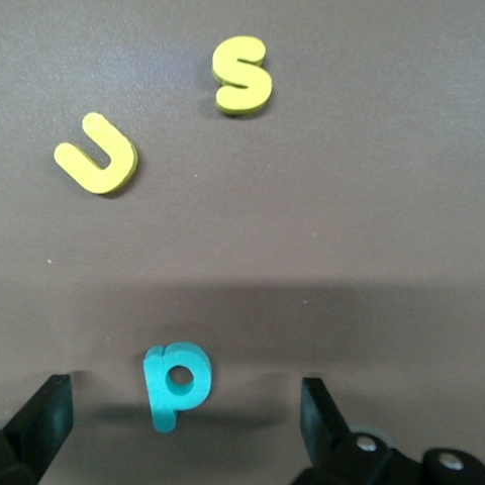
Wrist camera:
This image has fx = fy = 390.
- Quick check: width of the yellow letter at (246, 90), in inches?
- 0.7 in.
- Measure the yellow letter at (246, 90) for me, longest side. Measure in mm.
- 26 mm.
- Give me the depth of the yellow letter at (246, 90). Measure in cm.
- 13.5 cm.
